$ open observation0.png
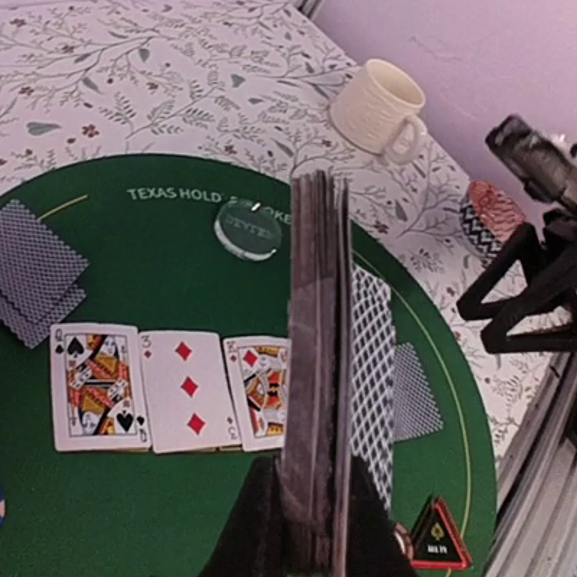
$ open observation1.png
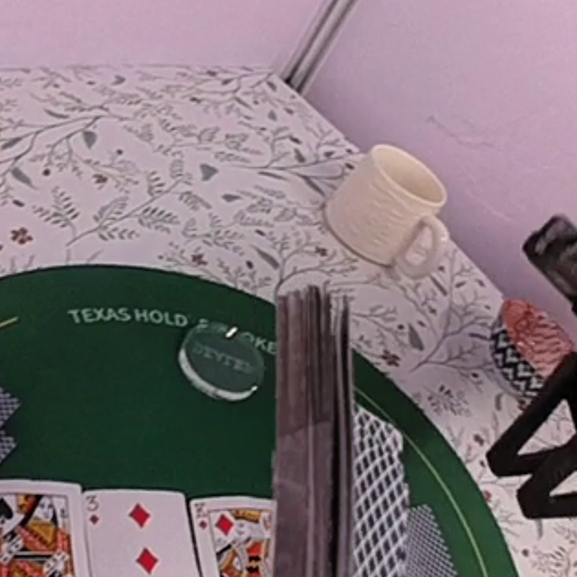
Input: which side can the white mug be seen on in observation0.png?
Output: Right.
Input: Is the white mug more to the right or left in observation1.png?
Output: Right.
